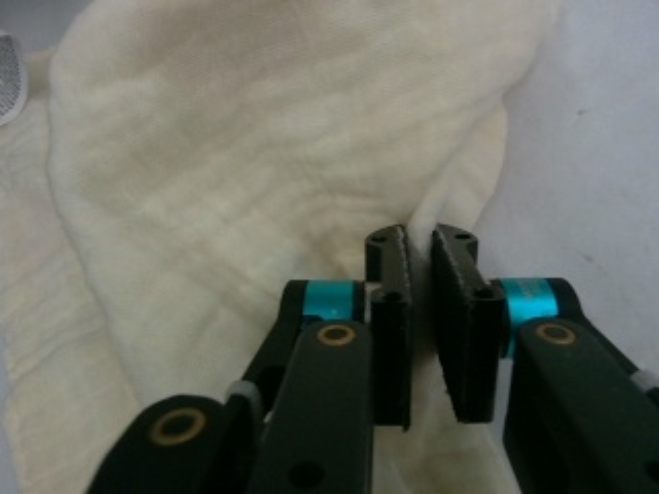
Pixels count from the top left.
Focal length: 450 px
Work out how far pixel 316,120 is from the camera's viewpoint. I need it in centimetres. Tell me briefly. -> 12.5 cm from the camera.
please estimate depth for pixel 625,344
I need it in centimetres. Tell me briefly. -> Roughly 9.5 cm from the viewpoint.
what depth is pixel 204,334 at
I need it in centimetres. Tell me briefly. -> Roughly 11.2 cm from the viewpoint.
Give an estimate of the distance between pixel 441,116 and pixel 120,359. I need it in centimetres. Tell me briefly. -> Somewhere around 10.0 cm.
